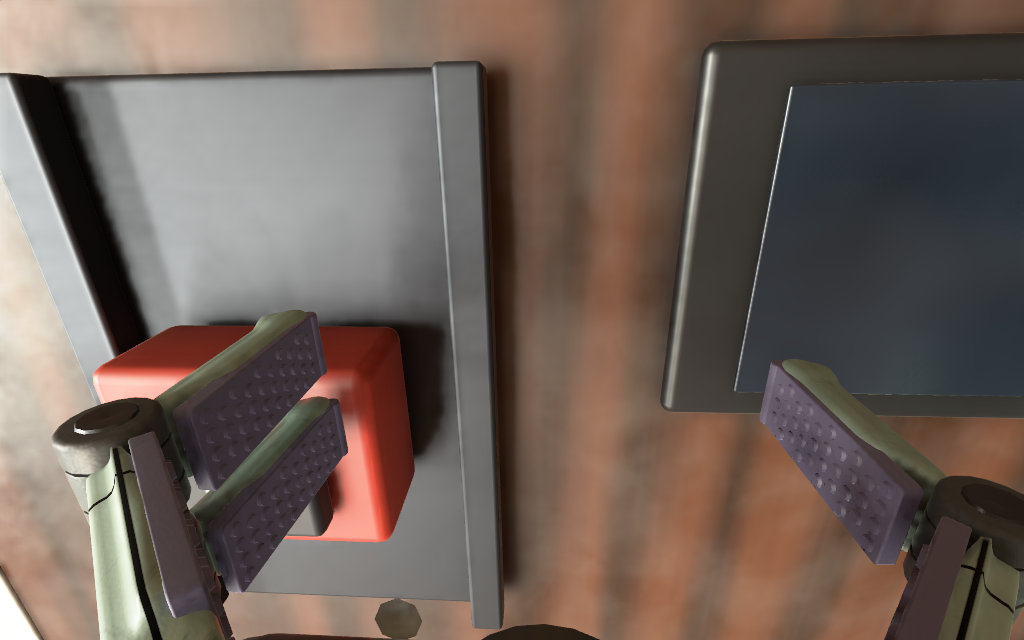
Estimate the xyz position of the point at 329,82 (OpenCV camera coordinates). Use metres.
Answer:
(-0.058, -0.075, 0.150)

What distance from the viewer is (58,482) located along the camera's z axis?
0.233 metres

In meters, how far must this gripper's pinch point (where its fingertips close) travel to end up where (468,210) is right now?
0.061

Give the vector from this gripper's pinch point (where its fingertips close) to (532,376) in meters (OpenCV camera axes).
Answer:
(0.000, 0.005, 0.064)

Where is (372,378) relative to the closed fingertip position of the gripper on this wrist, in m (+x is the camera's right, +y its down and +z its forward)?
(-0.052, 0.000, 0.017)

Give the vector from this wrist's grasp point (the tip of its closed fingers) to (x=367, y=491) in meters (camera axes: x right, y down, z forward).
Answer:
(-0.056, 0.039, 0.027)

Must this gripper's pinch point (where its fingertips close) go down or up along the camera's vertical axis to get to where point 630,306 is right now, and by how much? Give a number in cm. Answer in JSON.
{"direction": "up", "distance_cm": 2.4}

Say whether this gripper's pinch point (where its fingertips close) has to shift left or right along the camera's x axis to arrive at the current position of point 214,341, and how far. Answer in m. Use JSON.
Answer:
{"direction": "left", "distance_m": 0.111}

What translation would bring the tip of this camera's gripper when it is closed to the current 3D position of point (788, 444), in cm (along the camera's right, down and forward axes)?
(5.9, 1.2, -1.5)

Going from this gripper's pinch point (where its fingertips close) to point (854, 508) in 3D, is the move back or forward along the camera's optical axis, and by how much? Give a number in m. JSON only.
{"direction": "back", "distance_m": 0.038}

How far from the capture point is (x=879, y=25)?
0.466 ft

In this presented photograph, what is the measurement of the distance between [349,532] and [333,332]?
70 mm

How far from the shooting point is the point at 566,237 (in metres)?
0.172

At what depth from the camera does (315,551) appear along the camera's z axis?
23.1 centimetres

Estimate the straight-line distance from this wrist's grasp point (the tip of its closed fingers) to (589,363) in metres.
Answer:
0.064

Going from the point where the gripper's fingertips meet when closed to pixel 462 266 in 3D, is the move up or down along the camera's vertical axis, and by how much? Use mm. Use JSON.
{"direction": "up", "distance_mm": 36}

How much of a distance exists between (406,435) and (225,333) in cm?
7.5

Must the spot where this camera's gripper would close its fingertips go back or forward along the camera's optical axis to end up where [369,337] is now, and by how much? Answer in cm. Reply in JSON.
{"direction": "forward", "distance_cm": 3.5}

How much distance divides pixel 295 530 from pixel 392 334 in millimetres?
70

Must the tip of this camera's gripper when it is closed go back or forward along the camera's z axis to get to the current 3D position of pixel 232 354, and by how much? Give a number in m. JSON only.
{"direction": "back", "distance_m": 0.030}
